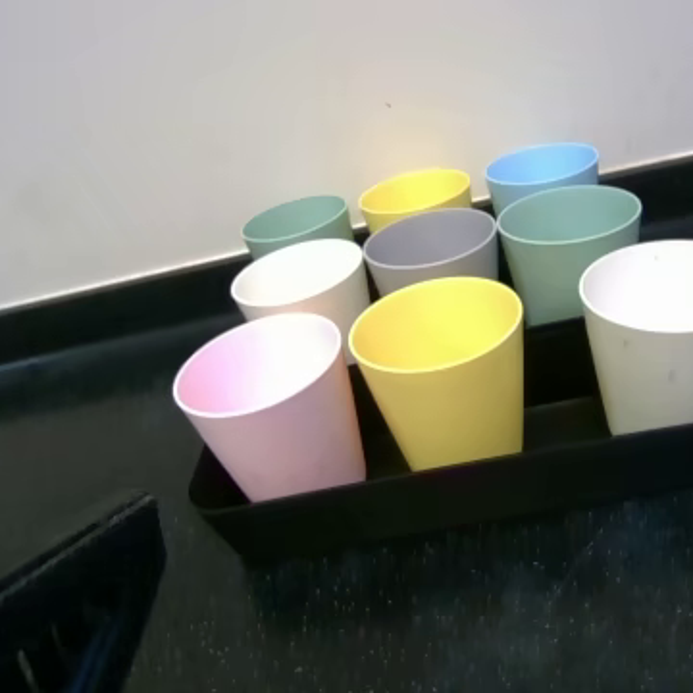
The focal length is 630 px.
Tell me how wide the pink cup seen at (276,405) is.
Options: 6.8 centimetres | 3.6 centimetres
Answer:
6.8 centimetres
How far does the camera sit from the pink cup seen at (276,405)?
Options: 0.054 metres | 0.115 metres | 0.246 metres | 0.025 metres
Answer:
0.246 metres
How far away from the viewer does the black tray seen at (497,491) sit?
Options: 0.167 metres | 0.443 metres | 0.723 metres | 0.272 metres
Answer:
0.272 metres
